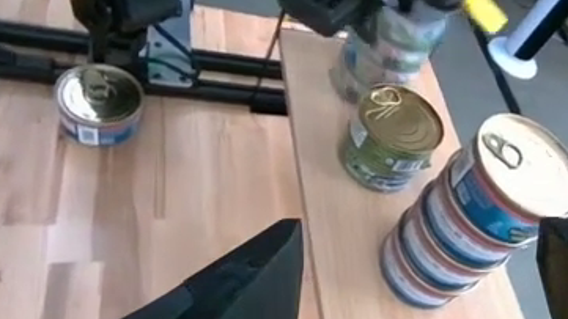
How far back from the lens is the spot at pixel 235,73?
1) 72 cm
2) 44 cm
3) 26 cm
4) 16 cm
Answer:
1)
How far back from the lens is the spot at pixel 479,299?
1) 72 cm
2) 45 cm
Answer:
2)
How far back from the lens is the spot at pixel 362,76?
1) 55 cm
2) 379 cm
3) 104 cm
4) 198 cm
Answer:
1)
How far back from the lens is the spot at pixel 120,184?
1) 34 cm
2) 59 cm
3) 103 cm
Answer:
2)
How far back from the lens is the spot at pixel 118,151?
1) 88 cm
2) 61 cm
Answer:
2)
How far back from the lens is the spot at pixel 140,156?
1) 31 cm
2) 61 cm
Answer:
2)
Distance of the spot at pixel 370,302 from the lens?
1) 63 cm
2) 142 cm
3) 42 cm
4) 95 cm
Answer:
3)
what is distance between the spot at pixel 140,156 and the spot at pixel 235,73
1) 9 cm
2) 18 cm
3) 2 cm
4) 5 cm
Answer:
2)
